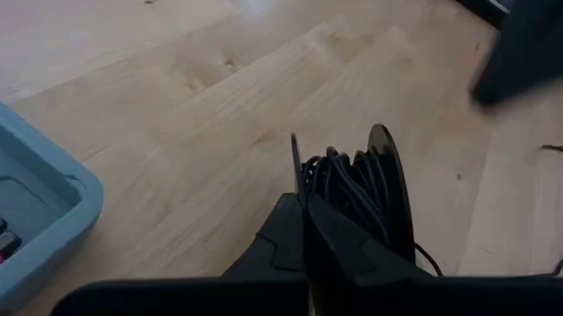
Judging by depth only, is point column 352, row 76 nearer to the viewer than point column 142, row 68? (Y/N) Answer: N
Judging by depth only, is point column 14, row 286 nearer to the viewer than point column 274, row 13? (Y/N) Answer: Y
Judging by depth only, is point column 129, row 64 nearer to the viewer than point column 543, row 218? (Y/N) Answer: Y
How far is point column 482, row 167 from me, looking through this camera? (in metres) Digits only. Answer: 0.25
